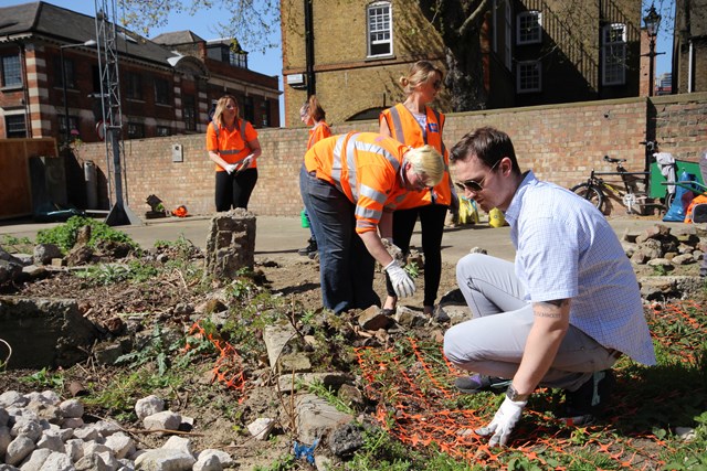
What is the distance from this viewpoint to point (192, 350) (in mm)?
3609

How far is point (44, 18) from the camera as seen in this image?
1128 inches

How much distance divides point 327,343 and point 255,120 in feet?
133

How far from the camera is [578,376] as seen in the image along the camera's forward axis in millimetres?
2547

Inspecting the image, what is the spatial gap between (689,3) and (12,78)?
87.8 ft

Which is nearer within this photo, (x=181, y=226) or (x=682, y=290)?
(x=682, y=290)

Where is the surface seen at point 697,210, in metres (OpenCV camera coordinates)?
(4.84, -0.36, 8.59)

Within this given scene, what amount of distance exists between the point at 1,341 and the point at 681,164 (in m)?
11.0

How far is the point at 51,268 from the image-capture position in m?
6.50

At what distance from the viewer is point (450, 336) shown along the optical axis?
8.83 ft

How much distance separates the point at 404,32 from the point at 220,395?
18418 mm

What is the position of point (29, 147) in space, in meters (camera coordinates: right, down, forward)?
(-9.37, -2.55, 17.62)

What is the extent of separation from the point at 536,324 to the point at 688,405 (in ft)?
2.82

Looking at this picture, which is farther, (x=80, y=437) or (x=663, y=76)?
(x=663, y=76)

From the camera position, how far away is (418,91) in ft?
14.9

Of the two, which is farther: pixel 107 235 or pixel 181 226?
pixel 181 226

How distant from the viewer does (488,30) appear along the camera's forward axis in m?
19.4

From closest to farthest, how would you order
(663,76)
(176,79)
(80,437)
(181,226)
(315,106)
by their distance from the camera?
1. (80,437)
2. (315,106)
3. (181,226)
4. (176,79)
5. (663,76)

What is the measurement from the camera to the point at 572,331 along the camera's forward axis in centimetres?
240

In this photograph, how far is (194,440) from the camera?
2602mm

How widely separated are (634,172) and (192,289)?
29.8 feet

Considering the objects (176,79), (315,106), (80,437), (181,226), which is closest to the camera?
(80,437)

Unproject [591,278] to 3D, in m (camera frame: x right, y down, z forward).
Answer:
(0.91, 0.16, 2.33)
